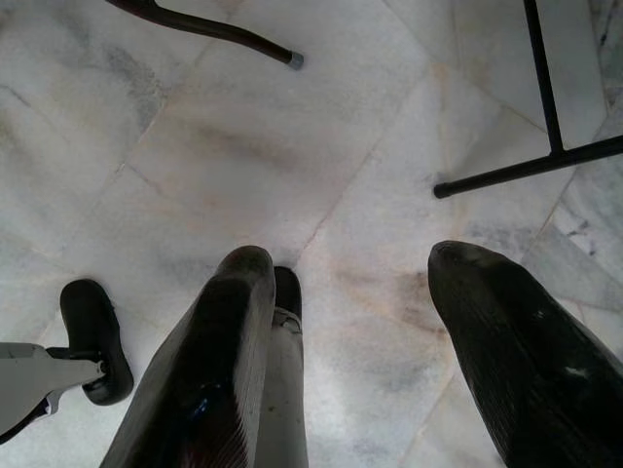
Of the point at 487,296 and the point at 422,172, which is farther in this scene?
the point at 422,172

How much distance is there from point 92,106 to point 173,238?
0.829 feet

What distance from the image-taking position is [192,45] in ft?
2.11

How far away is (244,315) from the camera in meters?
0.07

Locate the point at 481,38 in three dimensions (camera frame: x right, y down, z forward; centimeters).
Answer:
(29.6, -33.6, 68.3)

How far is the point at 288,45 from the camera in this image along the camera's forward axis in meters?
0.66

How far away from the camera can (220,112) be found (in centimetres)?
64.1

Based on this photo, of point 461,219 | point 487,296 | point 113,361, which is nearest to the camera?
point 487,296

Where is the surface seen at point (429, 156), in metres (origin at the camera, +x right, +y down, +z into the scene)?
(0.198, -0.125, 0.665)

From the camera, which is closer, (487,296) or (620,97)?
(487,296)

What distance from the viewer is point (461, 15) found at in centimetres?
68.4

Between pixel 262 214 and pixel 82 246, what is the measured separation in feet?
0.95

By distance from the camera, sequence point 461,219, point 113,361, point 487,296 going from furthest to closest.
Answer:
point 461,219 → point 113,361 → point 487,296

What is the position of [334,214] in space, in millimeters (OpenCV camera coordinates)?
(35, -27, 646)

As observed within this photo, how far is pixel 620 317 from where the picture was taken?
0.69 metres

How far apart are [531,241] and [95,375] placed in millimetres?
725

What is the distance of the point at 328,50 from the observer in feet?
2.17

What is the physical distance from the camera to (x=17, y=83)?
0.63 metres

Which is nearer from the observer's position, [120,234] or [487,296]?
[487,296]

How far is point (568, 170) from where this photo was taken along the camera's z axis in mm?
693

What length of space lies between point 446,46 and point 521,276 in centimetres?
71.4

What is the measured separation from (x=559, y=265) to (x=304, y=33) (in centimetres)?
59.6

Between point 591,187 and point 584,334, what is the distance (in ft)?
2.57
